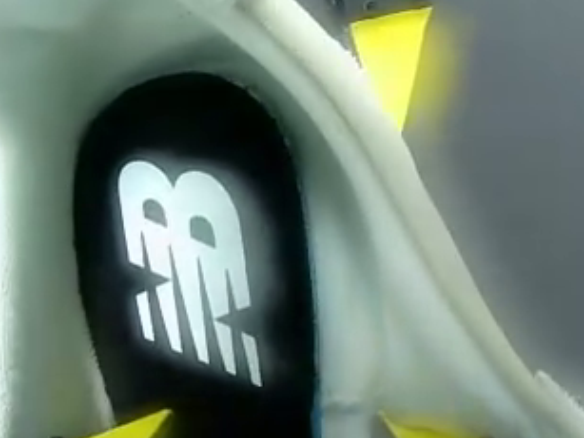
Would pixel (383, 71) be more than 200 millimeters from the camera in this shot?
no
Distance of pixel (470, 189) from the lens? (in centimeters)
I'd say 11.9 centimeters.
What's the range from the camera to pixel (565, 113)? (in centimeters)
11.4 centimeters, roughly.
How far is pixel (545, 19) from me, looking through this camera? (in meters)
That's 0.116 meters.
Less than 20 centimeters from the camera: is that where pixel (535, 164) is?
yes
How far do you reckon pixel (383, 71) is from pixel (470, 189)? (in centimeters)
approx 5.4 centimeters
